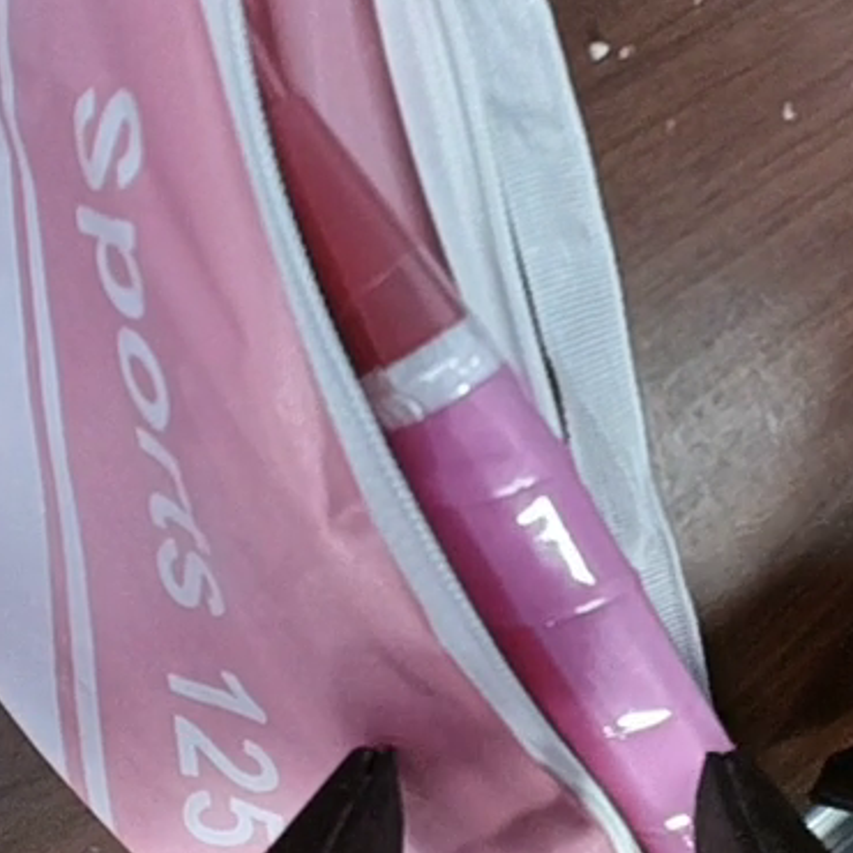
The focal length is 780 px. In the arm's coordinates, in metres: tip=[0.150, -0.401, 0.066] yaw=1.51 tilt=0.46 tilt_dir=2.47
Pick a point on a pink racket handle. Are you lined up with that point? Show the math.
Pink racket handle: at (522, 549)
Spot straight below the gripper: (504, 707)
Offset right in the picture ≈ 0.003 m
Offset up in the picture ≈ 0.026 m
Picture right, in the arm's axes = (cos(yaw), sin(yaw)) = (cos(1.51), sin(1.51)) = (0.061, 0.998)
Picture up, in the arm's axes = (-sin(yaw), cos(yaw)) = (-0.998, 0.061)
Move = offset right · picture right + offset up · picture up = 0.003 · (0.061, 0.998) + 0.026 · (-0.998, 0.061) = (-0.026, 0.005) m
New position = tip + move = (0.150, -0.401) + (-0.026, 0.005) = (0.124, -0.396) m
Distance to move = √((-0.026)² + 0.005²) = 0.026 m
Lined up (within 0.02 m)? 0.026 ≥ 0.02, so no
